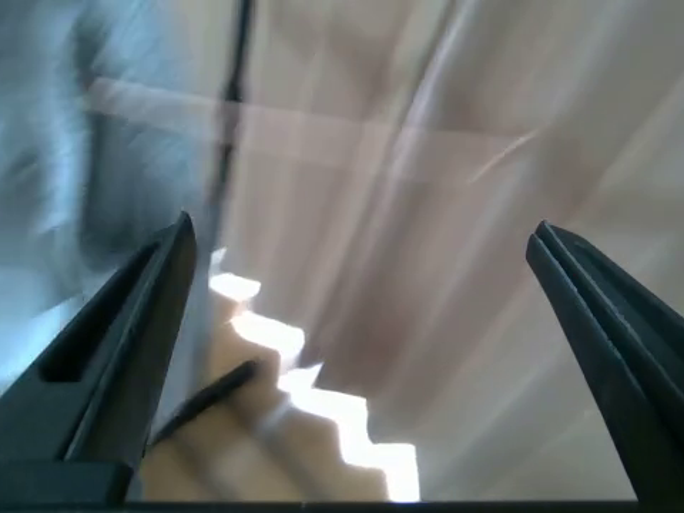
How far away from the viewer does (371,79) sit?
23.76 inches

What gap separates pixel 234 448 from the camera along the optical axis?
98.5cm

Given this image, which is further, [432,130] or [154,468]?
[154,468]

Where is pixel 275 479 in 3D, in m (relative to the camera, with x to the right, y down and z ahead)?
(-0.140, 0.470, 0.967)

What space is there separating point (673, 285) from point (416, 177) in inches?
12.68

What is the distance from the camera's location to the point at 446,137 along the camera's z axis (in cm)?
58.3

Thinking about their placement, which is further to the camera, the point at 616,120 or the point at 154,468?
the point at 154,468

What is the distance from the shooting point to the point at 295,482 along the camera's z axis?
3.203ft

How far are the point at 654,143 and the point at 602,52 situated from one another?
0.106 meters

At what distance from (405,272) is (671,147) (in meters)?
0.376

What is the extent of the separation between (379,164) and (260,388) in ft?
2.184

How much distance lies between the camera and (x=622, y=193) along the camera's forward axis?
19.91 inches

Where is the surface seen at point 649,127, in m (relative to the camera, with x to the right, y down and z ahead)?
(0.305, -0.128, 0.464)

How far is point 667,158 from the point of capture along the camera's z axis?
468 millimetres

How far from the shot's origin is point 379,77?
59.6 centimetres

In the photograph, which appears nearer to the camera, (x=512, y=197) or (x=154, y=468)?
(x=512, y=197)

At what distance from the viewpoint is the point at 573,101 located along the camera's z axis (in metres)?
0.489

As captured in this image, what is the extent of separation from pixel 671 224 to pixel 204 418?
3.050 feet

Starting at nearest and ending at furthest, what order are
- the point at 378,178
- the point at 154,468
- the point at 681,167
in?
the point at 681,167
the point at 378,178
the point at 154,468

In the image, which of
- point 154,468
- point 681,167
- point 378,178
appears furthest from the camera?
point 154,468

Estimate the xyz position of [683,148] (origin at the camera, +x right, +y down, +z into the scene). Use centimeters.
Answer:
(33.3, -10.5, 45.6)

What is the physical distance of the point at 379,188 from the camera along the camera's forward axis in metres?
0.680

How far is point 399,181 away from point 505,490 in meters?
0.586
